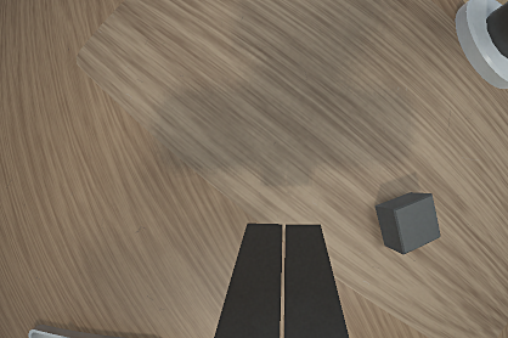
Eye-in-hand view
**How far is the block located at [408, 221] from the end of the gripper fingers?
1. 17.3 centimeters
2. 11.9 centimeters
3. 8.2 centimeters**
3

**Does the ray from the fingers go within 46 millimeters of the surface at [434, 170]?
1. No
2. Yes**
1

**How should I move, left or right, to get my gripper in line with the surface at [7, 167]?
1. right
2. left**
2

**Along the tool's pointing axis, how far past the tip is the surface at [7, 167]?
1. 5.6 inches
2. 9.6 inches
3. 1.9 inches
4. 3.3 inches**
3

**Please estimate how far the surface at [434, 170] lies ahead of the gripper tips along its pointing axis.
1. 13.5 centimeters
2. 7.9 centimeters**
2

